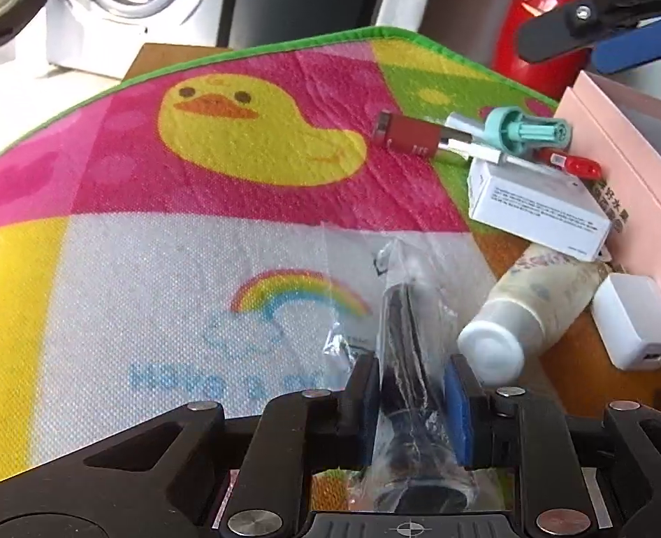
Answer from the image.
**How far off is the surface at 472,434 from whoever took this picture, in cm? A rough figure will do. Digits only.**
10

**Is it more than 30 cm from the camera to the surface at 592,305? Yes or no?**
No

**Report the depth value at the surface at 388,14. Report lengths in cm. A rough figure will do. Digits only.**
109

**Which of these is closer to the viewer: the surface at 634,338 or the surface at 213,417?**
surface at 213,417

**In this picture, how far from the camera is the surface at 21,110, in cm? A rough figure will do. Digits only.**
118

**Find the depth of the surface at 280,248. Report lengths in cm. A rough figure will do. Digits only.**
22

